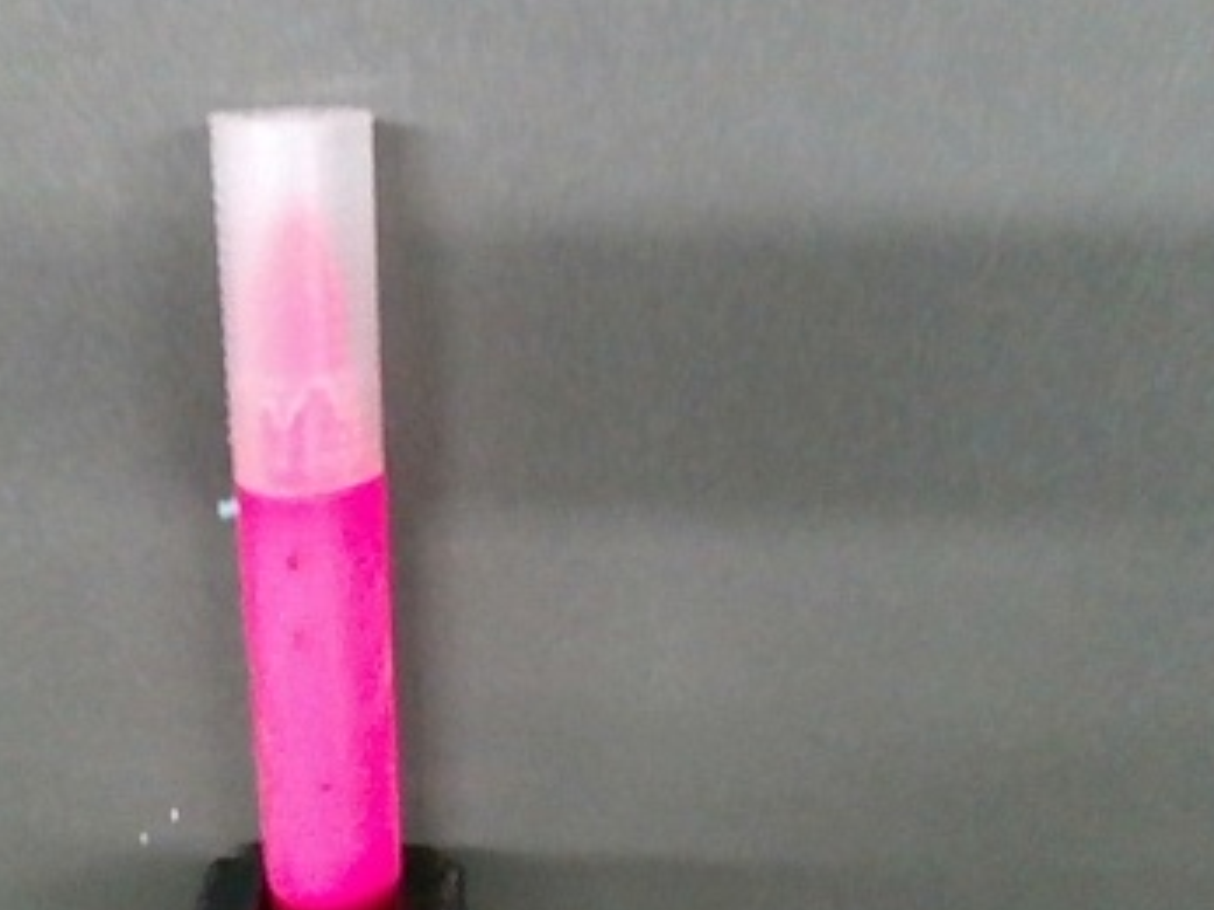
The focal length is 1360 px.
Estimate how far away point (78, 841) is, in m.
0.161
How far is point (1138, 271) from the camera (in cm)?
13.4
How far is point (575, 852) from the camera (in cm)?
15.8
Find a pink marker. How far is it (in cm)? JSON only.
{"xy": [292, 173], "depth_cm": 11.7}
